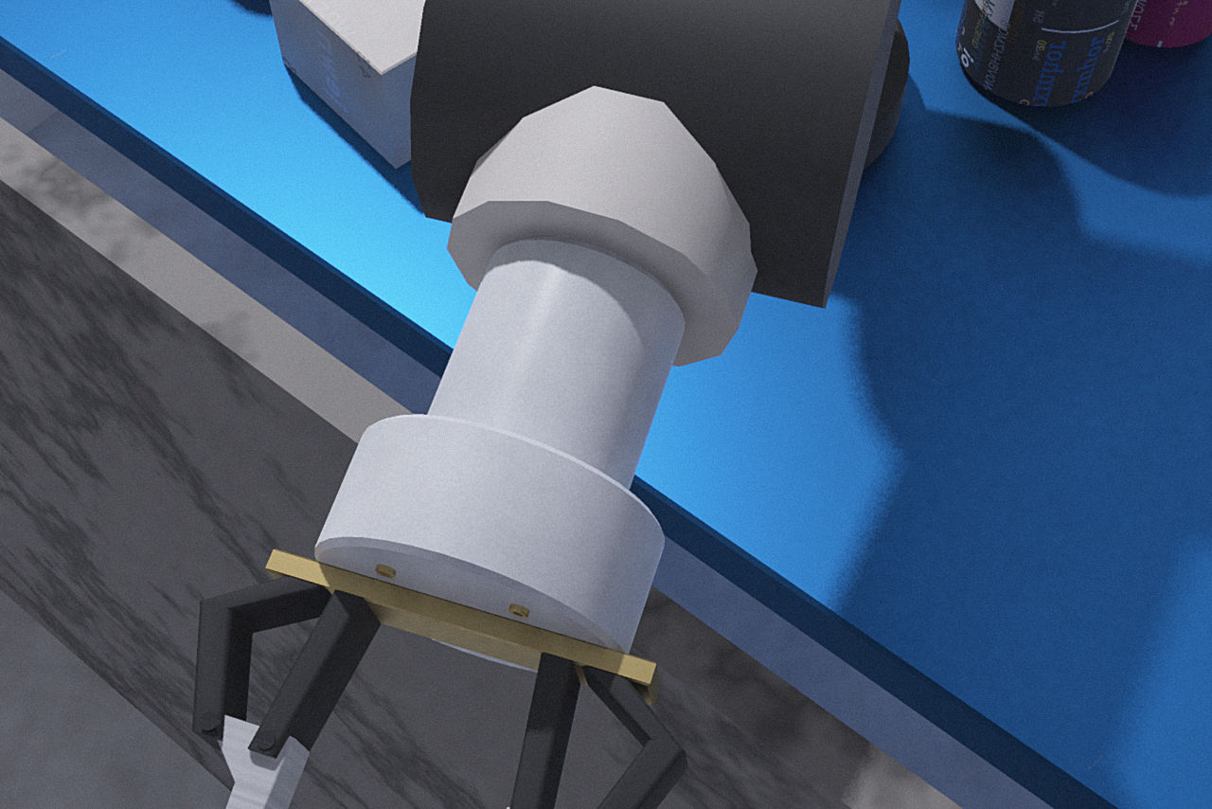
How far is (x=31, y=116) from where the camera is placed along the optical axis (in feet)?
5.434

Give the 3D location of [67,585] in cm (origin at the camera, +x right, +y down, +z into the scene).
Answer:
(-37.3, 12.6, 112.0)

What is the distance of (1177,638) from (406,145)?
398mm

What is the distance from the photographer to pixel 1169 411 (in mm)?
682

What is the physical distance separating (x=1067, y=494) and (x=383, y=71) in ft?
1.121

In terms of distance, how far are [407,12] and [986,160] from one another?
277mm

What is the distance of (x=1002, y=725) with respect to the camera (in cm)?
60.4

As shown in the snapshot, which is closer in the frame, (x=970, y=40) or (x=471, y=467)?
(x=471, y=467)

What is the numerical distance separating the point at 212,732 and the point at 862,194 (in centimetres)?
45.8

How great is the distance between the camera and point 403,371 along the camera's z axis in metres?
1.499

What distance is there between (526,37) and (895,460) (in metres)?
0.312

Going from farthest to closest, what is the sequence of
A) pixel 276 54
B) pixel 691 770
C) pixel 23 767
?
pixel 23 767
pixel 276 54
pixel 691 770

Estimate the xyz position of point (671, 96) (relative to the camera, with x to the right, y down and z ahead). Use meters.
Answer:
(0.017, -0.079, 0.412)

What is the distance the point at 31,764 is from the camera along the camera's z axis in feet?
4.220

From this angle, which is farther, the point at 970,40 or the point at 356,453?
the point at 970,40

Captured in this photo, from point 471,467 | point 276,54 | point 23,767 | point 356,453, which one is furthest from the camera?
point 23,767

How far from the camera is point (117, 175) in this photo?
5.351 ft

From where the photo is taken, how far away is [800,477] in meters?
0.664

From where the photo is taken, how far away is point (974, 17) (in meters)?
0.761

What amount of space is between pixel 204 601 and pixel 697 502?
0.293 m

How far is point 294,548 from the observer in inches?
26.18

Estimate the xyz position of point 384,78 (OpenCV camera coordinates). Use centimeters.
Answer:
(-9.7, -14.3, 70.8)
